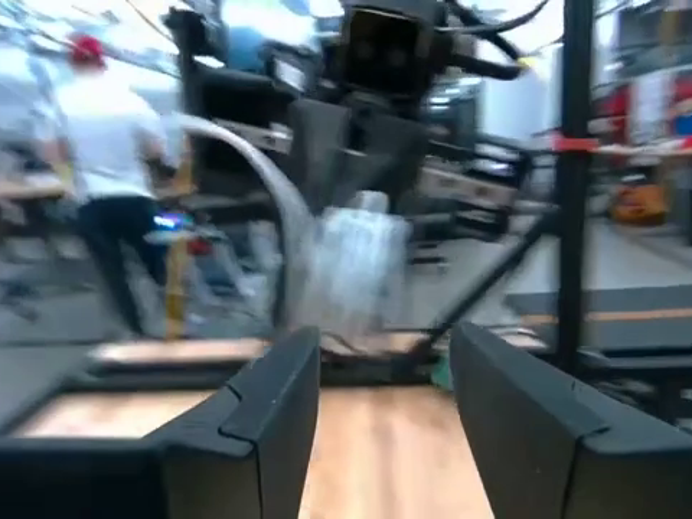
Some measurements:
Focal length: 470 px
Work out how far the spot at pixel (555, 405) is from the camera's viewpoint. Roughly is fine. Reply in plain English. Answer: The z-distance from the camera to the spot at pixel (555, 405) is 7cm.
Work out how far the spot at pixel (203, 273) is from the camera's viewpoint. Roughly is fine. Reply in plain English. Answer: The z-distance from the camera to the spot at pixel (203, 273) is 228cm.
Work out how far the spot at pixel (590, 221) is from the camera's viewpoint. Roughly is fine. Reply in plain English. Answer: The z-distance from the camera to the spot at pixel (590, 221) is 56cm.
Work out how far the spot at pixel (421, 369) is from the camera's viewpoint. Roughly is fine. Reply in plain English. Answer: The z-distance from the camera to the spot at pixel (421, 369) is 64cm.
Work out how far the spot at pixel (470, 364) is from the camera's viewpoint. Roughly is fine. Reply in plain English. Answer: The z-distance from the camera to the spot at pixel (470, 364) is 9cm.
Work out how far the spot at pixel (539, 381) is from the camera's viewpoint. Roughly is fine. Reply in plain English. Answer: The z-distance from the camera to the spot at pixel (539, 381) is 7cm.
